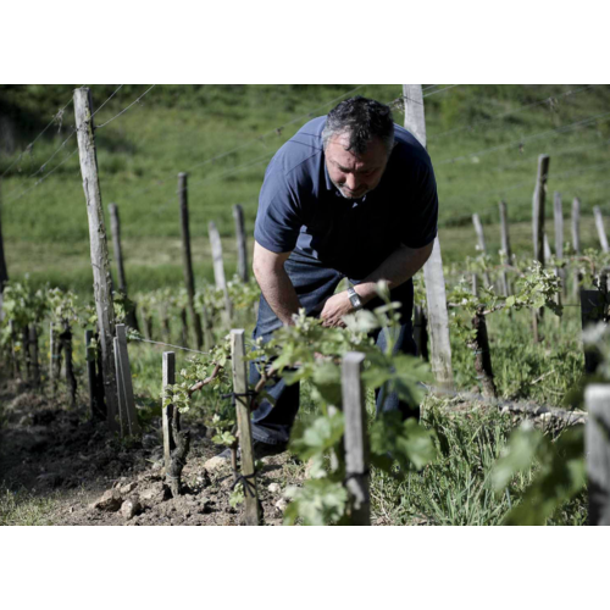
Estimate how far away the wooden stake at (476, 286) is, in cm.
682.8
